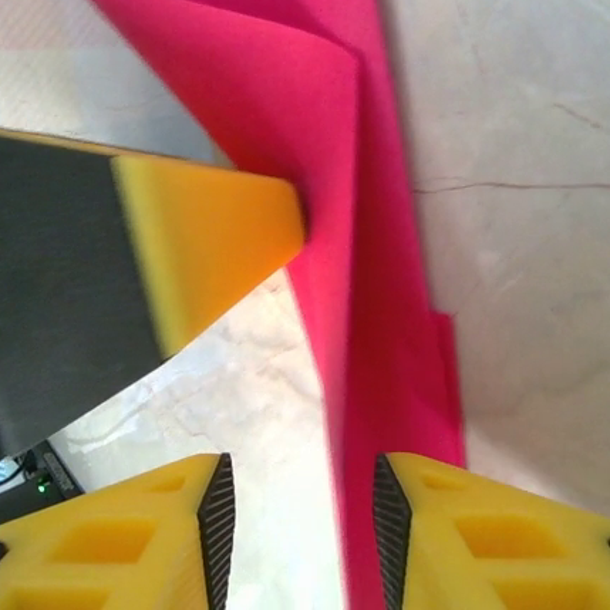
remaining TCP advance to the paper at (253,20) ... 0.048 metres
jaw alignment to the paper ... Left by 0.009 metres and up by 0.068 metres
